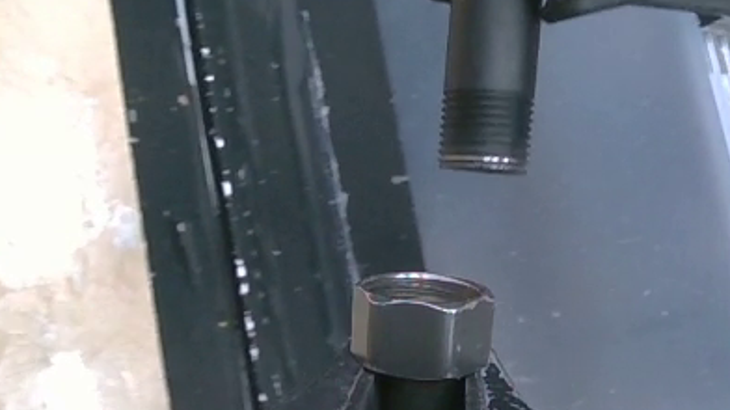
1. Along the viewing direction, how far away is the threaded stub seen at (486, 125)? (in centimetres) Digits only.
15.0
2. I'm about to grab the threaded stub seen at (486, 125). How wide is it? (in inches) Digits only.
0.7
